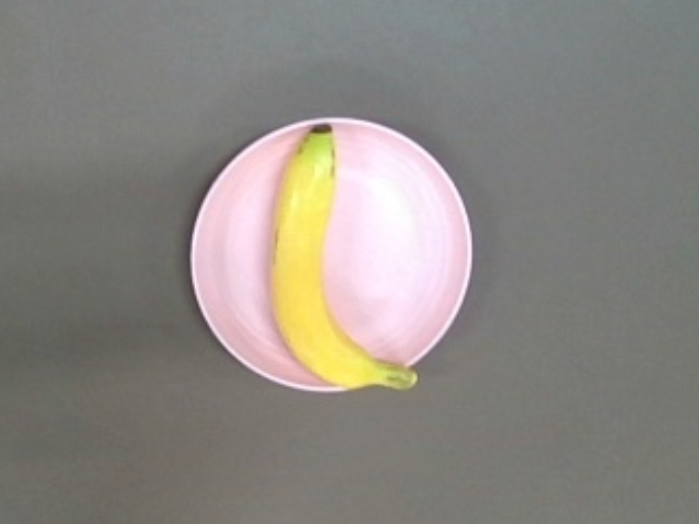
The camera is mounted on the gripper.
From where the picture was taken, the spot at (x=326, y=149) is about 56.9cm away.
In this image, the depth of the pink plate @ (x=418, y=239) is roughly 61.7cm.
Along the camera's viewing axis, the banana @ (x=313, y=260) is 58.7cm out.
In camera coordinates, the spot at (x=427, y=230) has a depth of 61.5cm.
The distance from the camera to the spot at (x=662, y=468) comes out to 69.3cm.
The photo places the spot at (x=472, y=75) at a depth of 60.1cm.
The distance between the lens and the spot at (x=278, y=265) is 58.6cm.
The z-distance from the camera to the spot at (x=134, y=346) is 61.9cm.
